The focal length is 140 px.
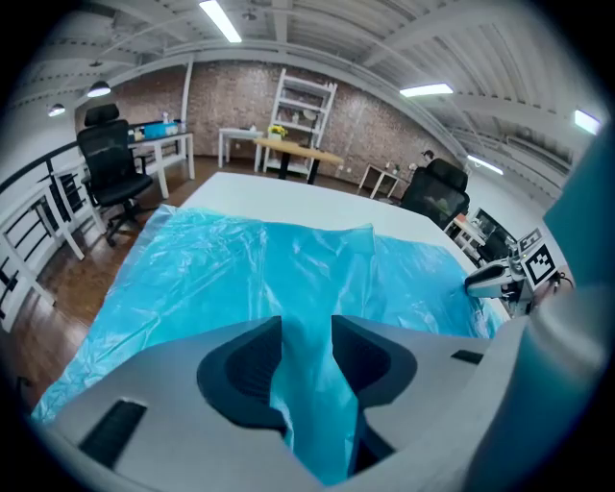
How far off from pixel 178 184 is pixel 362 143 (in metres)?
4.052

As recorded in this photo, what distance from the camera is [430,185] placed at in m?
0.911

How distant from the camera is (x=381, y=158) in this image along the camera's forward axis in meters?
3.418

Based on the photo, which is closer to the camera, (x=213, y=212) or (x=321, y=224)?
(x=213, y=212)

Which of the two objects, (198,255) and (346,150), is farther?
(346,150)

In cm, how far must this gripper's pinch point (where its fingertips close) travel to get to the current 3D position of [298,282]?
3.8

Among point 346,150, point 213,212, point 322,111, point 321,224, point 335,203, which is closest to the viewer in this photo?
point 213,212

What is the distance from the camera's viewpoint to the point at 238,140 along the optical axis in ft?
9.235

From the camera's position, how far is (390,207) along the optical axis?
44.5 centimetres

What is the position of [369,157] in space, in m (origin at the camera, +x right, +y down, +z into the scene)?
(1.751, -2.295, 3.386)

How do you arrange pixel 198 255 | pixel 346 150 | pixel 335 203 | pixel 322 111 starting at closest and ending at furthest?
1. pixel 198 255
2. pixel 335 203
3. pixel 322 111
4. pixel 346 150

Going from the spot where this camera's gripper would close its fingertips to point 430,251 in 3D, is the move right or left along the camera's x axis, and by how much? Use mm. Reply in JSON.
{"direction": "right", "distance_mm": 292}

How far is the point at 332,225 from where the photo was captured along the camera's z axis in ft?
0.840

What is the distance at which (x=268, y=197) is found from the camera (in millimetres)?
273

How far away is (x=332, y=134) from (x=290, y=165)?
1.312 metres

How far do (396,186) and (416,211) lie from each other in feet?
12.863

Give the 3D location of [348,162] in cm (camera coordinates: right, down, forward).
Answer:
(115.8, -209.8, 346.6)

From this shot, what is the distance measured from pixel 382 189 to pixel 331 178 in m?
1.769

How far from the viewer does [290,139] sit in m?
2.974

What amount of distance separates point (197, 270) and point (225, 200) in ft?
0.472

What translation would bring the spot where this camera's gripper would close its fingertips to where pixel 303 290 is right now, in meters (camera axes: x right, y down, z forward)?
(-0.009, -0.004, 0.031)

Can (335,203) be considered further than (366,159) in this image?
No

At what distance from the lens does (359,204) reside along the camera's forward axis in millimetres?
374

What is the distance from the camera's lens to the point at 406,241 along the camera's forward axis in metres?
0.284

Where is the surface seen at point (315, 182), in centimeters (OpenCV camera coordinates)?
(24.6, -132.8, 306.0)

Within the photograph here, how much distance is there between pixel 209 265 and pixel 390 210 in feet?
1.569
